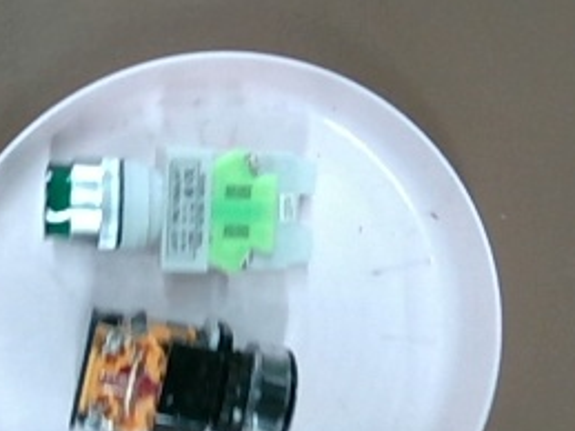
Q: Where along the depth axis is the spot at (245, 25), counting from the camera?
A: 28.1 centimeters
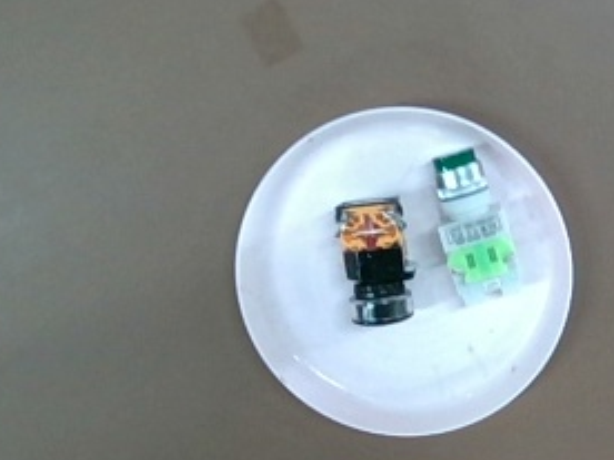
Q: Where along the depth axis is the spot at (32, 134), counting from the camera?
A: 50.8 centimeters
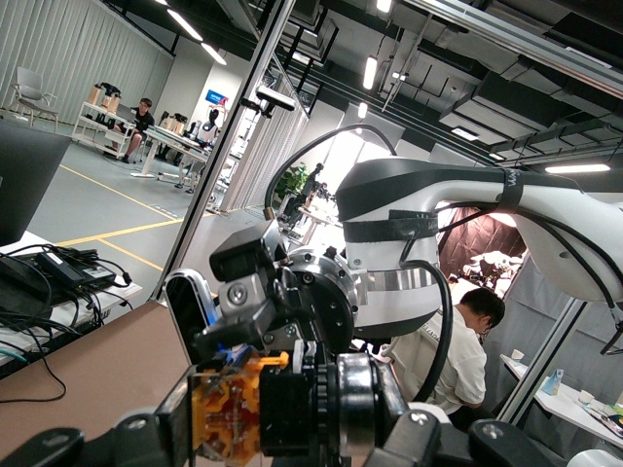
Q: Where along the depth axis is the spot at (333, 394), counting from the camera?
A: 12.5 centimeters
